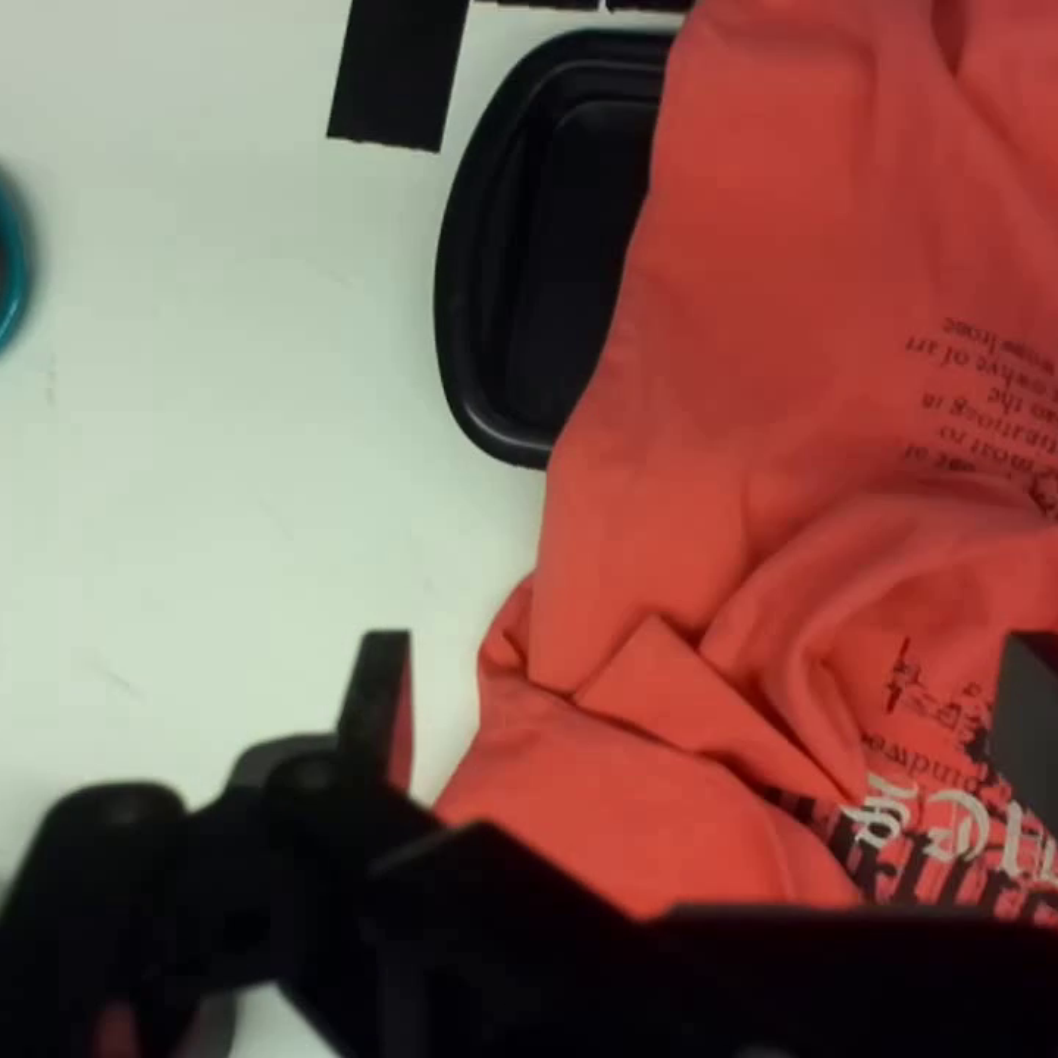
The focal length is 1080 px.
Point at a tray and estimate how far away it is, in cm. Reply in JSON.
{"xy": [563, 271], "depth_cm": 40.9}
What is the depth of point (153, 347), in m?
0.461
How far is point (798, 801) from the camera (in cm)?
38.1
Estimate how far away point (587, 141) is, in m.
0.403
